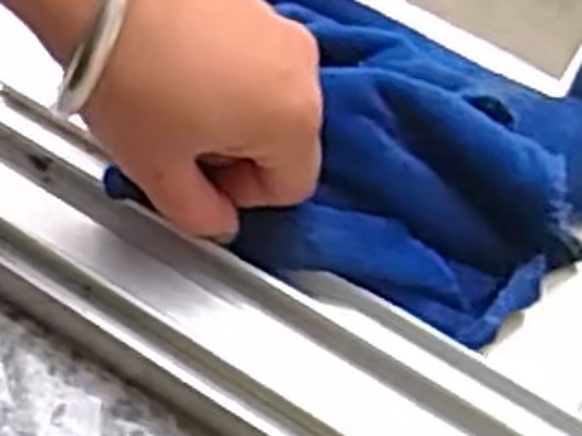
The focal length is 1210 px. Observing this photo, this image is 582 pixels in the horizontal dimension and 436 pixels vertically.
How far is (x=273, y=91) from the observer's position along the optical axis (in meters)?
0.365

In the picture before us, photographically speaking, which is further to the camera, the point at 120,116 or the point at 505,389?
the point at 505,389

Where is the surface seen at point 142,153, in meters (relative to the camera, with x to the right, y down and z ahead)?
(-0.046, -0.020, 0.370)

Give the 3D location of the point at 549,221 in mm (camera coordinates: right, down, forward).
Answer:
(87, 2, 421)

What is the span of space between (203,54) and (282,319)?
0.104 metres

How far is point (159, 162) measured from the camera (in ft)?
1.220

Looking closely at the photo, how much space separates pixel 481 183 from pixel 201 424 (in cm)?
12.9

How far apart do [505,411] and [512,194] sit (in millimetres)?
76

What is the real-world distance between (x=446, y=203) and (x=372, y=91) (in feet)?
0.157

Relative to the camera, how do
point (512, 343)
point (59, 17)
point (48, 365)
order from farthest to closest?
1. point (512, 343)
2. point (48, 365)
3. point (59, 17)

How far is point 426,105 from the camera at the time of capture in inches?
16.63

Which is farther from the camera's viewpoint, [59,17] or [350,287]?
[350,287]

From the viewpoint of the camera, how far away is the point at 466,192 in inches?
16.97

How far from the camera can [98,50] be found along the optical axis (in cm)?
35.0

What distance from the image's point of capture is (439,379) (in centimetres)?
40.8

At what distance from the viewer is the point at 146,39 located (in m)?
0.348

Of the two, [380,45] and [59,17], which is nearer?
[59,17]

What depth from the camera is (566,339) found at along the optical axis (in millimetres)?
453

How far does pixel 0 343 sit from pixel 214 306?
0.243 feet

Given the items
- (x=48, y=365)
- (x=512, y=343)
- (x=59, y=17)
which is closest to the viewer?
(x=59, y=17)

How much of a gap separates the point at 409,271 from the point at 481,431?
0.189ft

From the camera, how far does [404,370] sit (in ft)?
1.345

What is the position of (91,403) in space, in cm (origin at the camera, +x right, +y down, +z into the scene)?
(-6.5, 6.1, 38.8)
